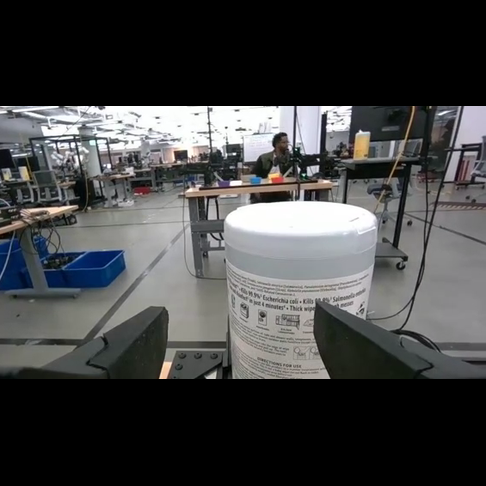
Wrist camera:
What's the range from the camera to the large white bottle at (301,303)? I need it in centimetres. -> 17.1cm.
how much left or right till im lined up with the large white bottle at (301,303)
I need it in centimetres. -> Right: 4.4cm.
